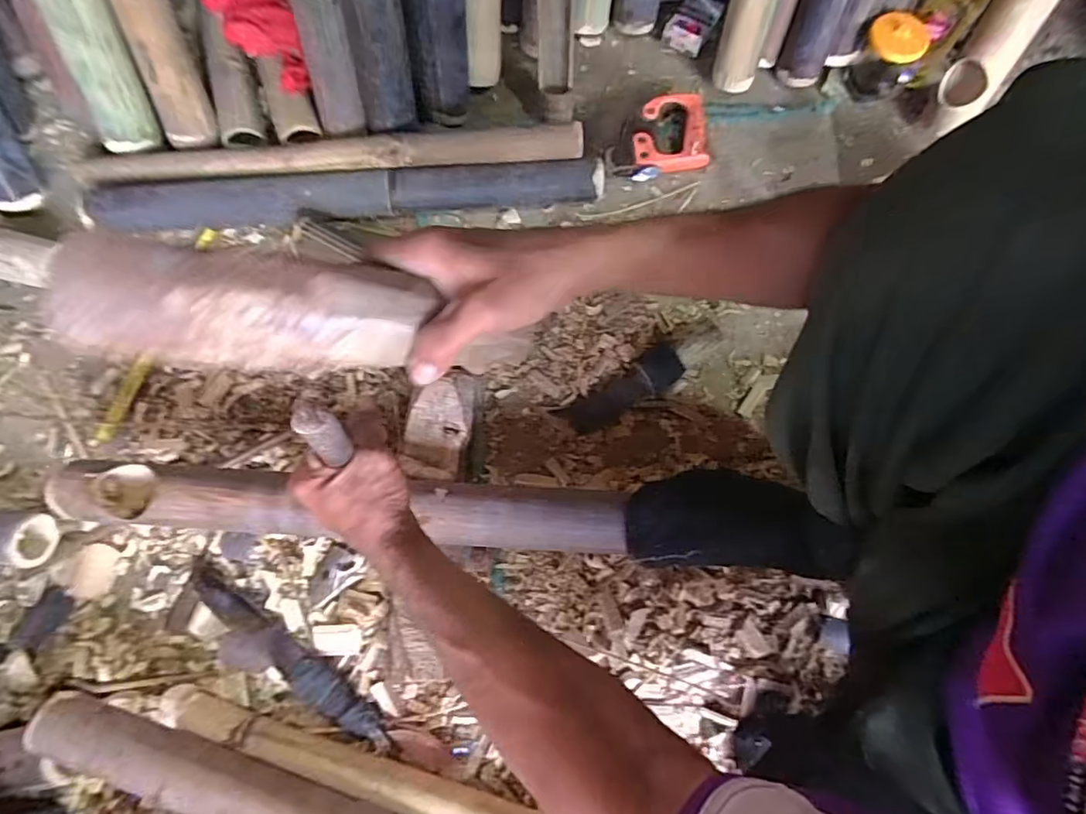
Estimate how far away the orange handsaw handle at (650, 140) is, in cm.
78.8
